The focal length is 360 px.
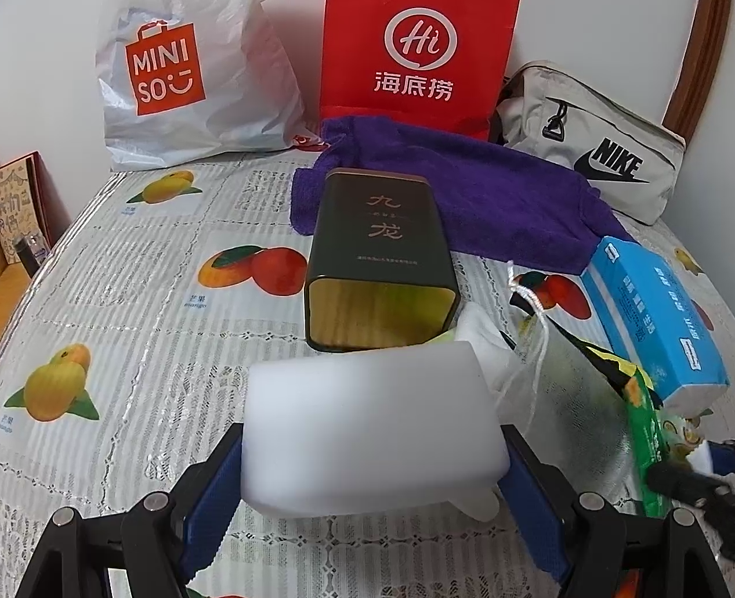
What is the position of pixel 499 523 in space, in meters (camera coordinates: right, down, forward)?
(0.068, 0.114, 0.147)

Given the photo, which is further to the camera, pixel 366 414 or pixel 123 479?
pixel 123 479

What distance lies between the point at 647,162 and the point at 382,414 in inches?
22.80

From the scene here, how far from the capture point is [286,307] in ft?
0.768

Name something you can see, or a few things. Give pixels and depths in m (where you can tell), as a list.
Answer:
- fruit-print tablecloth (118,303): 0.220 m
- white sponge block (374,425): 0.100 m
- Miniso bag (187,53)
- beige Nike pouch (600,145): 0.398 m
- red paper bag (419,40): 0.340 m
- dark green tin (380,255): 0.185 m

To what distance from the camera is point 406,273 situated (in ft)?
0.584

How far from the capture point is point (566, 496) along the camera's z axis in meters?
0.067

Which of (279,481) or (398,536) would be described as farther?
(398,536)

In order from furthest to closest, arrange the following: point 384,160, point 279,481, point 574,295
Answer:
point 384,160, point 574,295, point 279,481

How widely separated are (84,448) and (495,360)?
0.233 metres

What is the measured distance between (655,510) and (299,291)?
0.904 ft

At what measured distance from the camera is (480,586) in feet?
0.405

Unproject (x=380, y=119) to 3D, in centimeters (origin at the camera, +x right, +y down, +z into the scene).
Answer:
(1.6, -22.6, 40.8)

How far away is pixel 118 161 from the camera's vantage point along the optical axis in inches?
13.79

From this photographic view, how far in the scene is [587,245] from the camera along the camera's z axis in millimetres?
281

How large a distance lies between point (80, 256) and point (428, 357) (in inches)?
12.65

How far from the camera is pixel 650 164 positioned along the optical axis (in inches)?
15.65

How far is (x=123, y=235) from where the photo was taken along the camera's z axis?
0.273m
